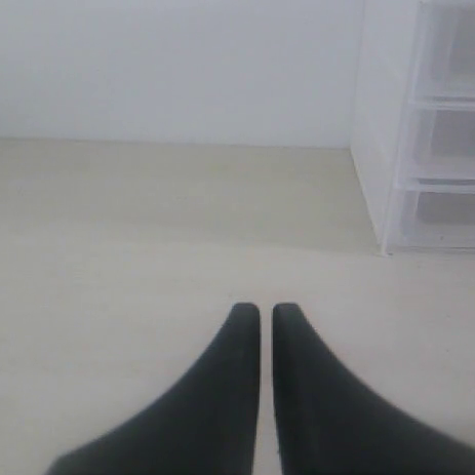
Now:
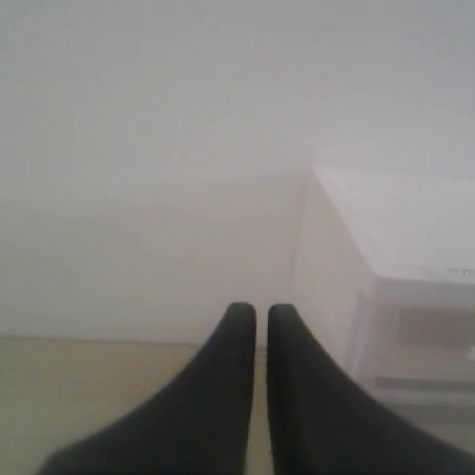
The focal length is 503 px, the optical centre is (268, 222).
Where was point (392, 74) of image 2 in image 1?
out of view
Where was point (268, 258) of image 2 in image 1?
[329, 43]
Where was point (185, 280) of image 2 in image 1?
[252, 69]
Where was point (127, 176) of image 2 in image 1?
out of view
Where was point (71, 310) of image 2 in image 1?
[152, 99]
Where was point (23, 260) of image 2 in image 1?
[109, 48]
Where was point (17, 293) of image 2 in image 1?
[106, 82]
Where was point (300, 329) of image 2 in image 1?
on the gripper
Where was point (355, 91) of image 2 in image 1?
out of view
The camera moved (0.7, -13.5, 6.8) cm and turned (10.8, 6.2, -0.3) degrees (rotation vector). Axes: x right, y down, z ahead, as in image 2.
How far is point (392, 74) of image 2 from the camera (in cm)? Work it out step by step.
Match in image 1: out of view, so can't triangulate
Estimated depth ~ 50.2 cm
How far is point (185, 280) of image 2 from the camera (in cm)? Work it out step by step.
Match in image 1: (252, 69)
Lens distortion: small
Corrected for the turn = (252, 69) rotated by (-10.8, -6.2, 0.3) degrees = (199, 167)
Shift in y = 167 - 280 = -113 px
Pixels from centre = 167 - 222 = -55 px
Depth = (focal length * move down - pixels from centre * move ahead) / shift = (503 * (-13.5) - (-55) * 6.8) / (-113) = (-6790.5 - (-374)) / (-113) = -6416.5 / (-113) = 56.8 cm
